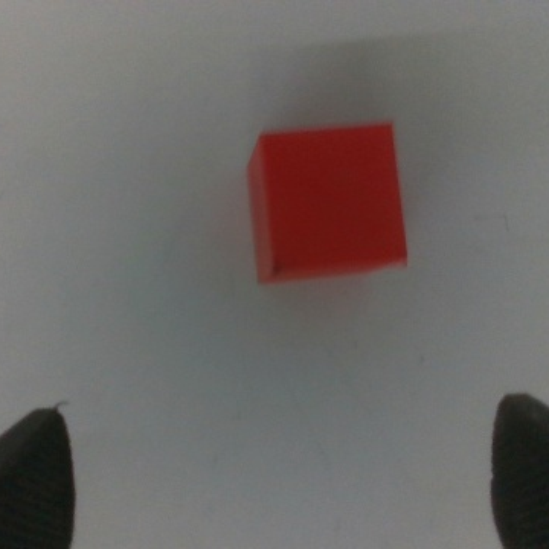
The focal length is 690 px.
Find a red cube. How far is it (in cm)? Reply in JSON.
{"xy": [327, 212], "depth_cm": 24.6}
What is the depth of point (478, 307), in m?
0.31
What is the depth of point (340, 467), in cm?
28.9
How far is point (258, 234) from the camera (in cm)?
27.3
